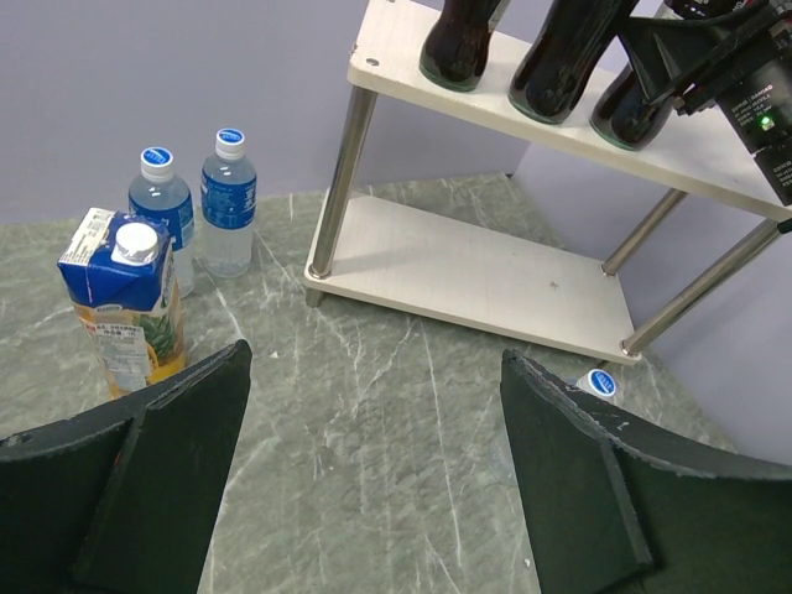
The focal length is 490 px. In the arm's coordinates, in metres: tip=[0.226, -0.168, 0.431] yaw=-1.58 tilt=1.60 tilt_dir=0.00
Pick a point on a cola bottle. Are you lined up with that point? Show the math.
Cola bottle: pixel (454, 52)
Spot straight below the gripper: below the picture
Gap right in the picture ≈ 0.063 m
Gap up in the picture ≈ 0.348 m
Picture right, in the arm's axes = (cos(yaw), sin(yaw)) = (cos(-1.58), sin(-1.58)) = (-0.009, -1.000)
Picture up, in the arm's axes = (-sin(yaw), cos(yaw)) = (1.000, -0.009)
Move = gap right × picture right + gap up × picture up = 0.063 × (-0.009, -1.000) + 0.348 × (1.000, -0.009) = (0.347, -0.066) m
Target = tip + move = (0.226, -0.168) + (0.347, -0.066) = (0.573, -0.234) m
Length of the move = √(0.347² + (-0.066)²) = 0.353 m
Lined up (within 0.02 m)? 0.353 ≥ 0.02, so no
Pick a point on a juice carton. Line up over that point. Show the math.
Juice carton: pixel (116, 262)
Spot straight below the gripper: below the picture
Gap right in the picture ≈ -0.161 m
Gap up in the picture ≈ 0.176 m
Picture right, in the arm's axes = (cos(yaw), sin(yaw)) = (cos(-1.58), sin(-1.58)) = (-0.009, -1.000)
Picture up, in the arm's axes = (-sin(yaw), cos(yaw)) = (1.000, -0.009)
Move = gap right × picture right + gap up × picture up = -0.161 × (-0.009, -1.000) + 0.176 × (1.000, -0.009) = (0.177, 0.159) m
Target = tip + move = (0.226, -0.168) + (0.177, 0.159) = (0.403, -0.009) m
Length of the move = √(0.177² + 0.159²) = 0.238 m
Already lined up (within 0.02 m)? 0.238 ≥ 0.02, so no
